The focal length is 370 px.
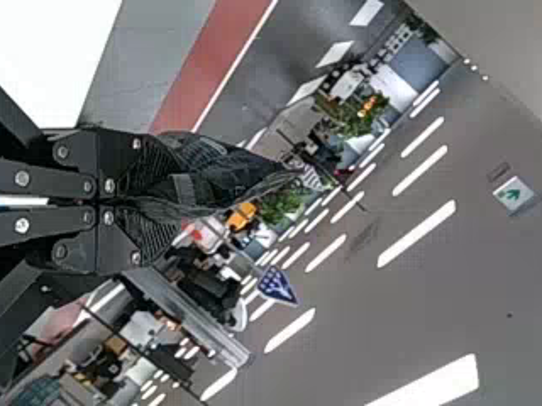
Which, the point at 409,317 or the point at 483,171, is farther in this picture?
the point at 483,171

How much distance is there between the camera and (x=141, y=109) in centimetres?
253.9

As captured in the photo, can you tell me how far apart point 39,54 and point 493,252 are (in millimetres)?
3209

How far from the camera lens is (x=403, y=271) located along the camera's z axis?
4.039 meters

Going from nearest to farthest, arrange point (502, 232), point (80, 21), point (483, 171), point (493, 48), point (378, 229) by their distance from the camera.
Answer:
point (80, 21) → point (493, 48) → point (502, 232) → point (483, 171) → point (378, 229)

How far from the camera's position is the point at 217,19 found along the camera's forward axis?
2.501 m

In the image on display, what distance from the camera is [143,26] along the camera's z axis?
189.5cm

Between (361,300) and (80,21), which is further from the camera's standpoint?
(361,300)

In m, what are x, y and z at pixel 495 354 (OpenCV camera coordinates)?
(1.344, 0.911, 2.092)

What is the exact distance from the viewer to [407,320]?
3245mm

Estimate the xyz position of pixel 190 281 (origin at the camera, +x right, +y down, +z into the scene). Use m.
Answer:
(-0.416, 0.412, 1.951)

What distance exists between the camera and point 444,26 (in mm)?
1838

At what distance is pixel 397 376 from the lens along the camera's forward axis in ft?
9.080

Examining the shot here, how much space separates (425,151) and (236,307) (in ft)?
21.290

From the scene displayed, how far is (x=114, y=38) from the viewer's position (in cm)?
178.9

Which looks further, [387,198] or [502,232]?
[387,198]

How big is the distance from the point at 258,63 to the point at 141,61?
6.716 feet

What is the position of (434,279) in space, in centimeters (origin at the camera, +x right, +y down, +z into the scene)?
(154.0, 72.7, 334.2)

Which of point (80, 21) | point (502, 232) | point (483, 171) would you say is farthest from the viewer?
point (483, 171)

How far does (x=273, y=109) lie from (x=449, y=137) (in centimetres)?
332.7

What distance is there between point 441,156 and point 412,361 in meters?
4.394

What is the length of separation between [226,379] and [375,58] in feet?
38.705

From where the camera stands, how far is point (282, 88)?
18.838 ft
